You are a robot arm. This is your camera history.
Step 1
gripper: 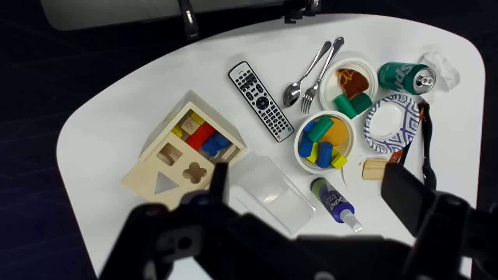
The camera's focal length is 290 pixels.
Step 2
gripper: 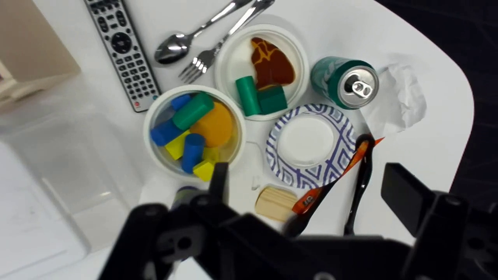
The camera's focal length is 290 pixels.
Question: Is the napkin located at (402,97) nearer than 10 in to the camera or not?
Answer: No.

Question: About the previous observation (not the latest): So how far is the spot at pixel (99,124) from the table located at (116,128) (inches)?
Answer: 1.4

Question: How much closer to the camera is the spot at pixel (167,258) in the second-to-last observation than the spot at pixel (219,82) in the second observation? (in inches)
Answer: 13.3

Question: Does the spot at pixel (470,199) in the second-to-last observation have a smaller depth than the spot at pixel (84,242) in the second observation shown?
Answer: No.

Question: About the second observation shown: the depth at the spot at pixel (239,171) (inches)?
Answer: 20.4

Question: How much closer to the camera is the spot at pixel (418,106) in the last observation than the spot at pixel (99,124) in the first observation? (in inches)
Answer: 7.1

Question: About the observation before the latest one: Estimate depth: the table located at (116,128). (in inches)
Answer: 24.6

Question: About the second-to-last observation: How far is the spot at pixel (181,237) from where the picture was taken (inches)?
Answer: 4.4

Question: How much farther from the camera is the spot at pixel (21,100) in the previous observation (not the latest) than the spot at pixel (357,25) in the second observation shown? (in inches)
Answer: 30.8

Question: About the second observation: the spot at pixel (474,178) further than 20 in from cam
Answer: Yes.

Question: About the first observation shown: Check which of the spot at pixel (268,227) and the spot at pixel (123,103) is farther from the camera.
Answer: spot at pixel (123,103)

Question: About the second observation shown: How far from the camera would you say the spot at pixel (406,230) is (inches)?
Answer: 23.1

